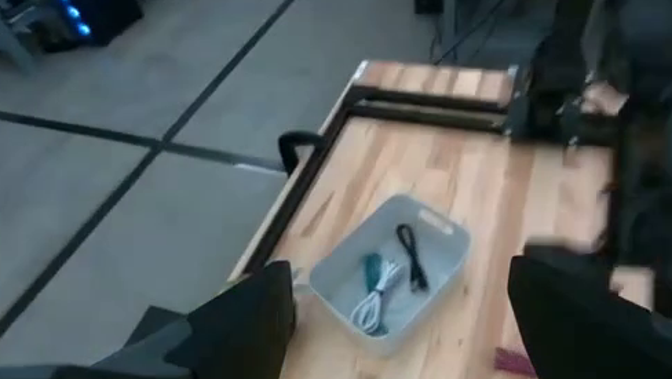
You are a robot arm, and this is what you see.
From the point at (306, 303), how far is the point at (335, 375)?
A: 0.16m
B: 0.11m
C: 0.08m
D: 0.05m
B
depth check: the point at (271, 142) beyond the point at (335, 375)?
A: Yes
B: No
A
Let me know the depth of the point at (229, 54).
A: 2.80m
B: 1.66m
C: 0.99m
A
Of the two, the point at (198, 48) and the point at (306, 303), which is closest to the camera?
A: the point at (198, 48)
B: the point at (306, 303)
B
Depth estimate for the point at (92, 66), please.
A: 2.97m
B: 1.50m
A
